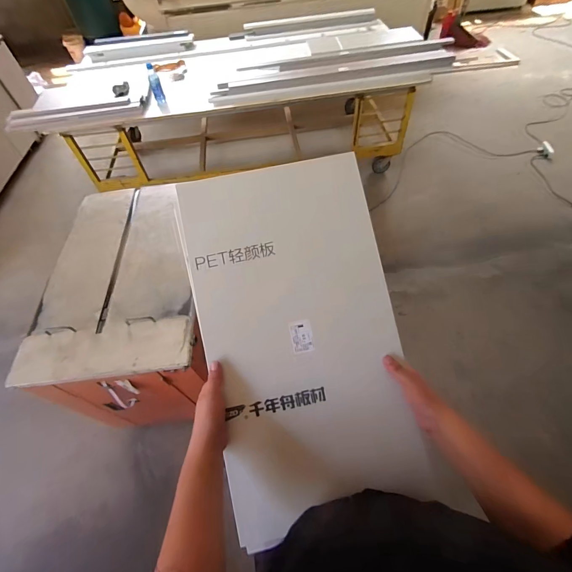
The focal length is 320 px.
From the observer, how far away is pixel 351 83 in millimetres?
2012

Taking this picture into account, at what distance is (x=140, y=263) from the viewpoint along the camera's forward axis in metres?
1.15

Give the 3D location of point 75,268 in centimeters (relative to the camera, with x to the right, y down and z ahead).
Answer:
(-76.6, -6.3, 115.3)

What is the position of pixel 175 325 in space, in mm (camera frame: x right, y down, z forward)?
(-349, 126, 1004)

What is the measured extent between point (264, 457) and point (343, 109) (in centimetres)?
265.8

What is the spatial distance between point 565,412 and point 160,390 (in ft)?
6.24

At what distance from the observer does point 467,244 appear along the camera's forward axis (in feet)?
6.81

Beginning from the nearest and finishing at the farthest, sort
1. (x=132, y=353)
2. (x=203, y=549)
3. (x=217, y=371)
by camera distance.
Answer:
(x=203, y=549) < (x=217, y=371) < (x=132, y=353)

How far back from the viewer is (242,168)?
2.27m

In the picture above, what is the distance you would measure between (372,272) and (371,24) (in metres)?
2.52

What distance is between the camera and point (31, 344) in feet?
3.24

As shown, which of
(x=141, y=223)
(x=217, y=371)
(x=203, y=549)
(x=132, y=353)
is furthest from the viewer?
(x=141, y=223)

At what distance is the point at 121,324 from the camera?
1.01m

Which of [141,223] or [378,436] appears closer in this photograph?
[378,436]

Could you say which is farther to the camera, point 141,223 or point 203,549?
point 141,223

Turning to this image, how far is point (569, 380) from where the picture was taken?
148.0cm

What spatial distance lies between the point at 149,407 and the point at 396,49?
8.365 feet

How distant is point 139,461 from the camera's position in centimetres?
139.3

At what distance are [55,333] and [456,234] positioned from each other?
2226mm

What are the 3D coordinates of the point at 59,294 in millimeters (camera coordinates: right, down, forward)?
(-775, 29, 1085)

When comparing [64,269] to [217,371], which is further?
[64,269]

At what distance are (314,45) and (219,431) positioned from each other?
234.5cm

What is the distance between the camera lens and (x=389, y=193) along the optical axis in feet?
7.53
